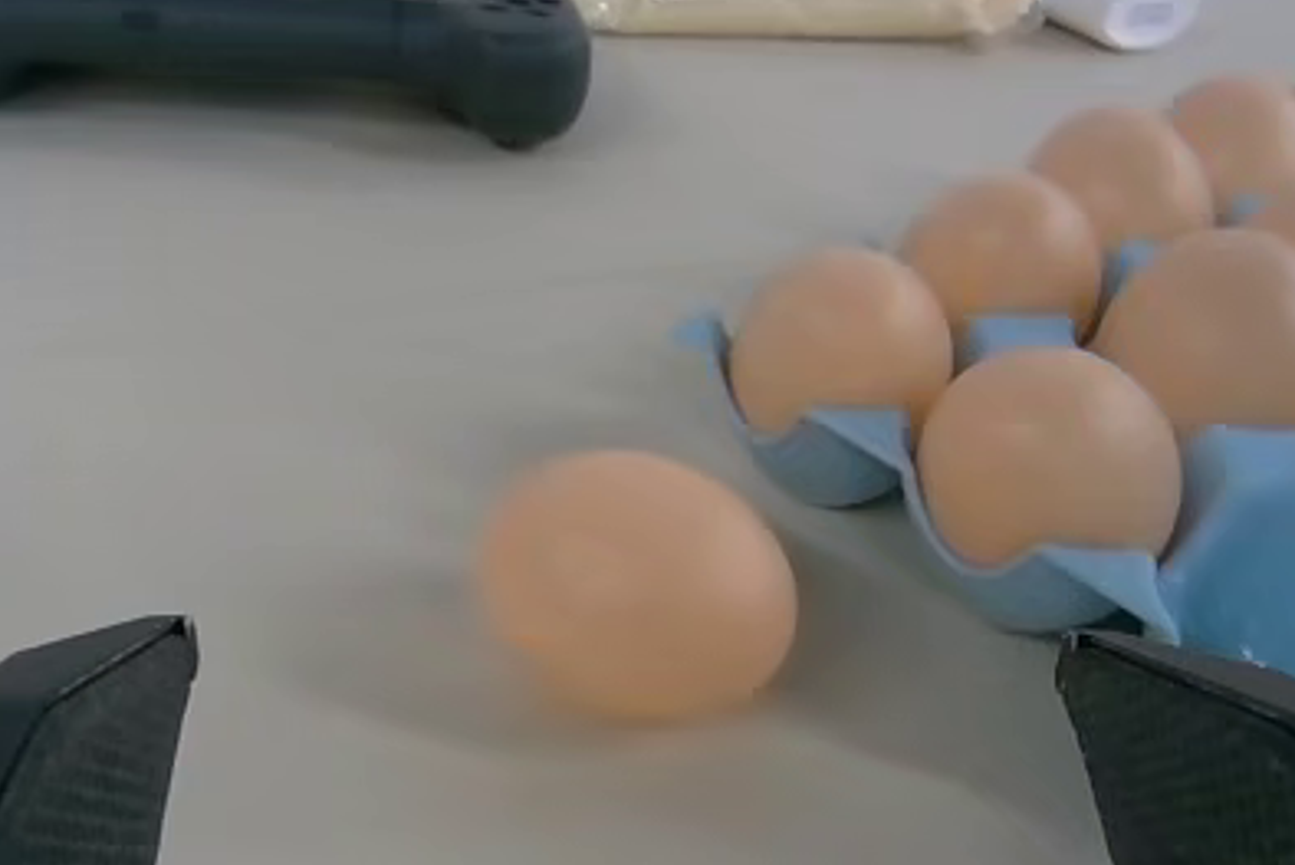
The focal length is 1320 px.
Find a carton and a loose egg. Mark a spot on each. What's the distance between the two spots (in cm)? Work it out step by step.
Carton: pixel (1286, 544), depth: about 19.1 cm
Loose egg: pixel (635, 577), depth: about 17.8 cm
Offset across the image: about 9.7 cm
Depth offset = 19.1 - 17.8 = 1.3 cm
Total distance = sqrt(offset across the image^2 + depth offset^2) = sqrt(9.7^2 + 1.3^2) = 9.8 cm
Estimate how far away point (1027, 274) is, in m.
0.23
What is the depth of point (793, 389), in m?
0.22
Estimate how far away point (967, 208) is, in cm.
24.2
